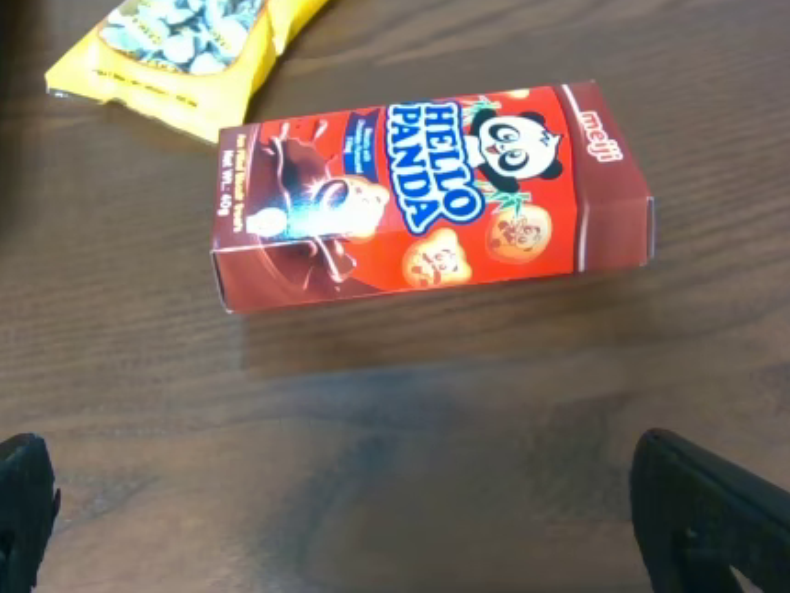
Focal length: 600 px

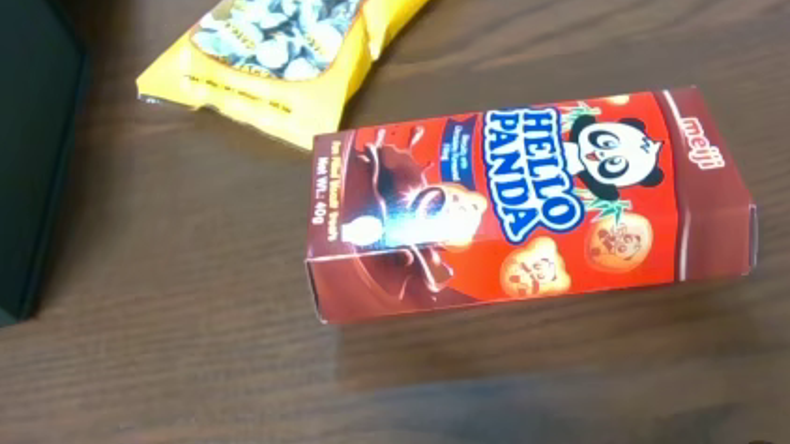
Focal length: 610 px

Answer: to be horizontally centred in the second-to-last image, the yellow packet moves right.
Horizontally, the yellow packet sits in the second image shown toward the left.
